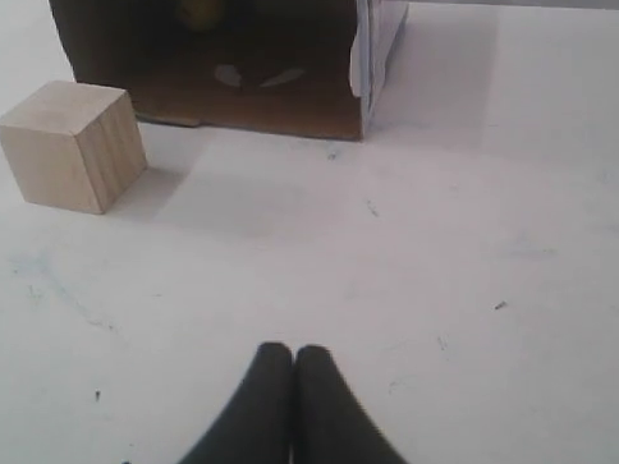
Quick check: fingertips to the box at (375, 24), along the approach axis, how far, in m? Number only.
0.376

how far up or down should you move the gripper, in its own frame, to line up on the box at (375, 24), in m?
0.049 up

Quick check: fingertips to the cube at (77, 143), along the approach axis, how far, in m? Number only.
0.273

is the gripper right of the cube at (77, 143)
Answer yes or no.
yes

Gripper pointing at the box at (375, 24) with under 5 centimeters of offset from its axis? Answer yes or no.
no

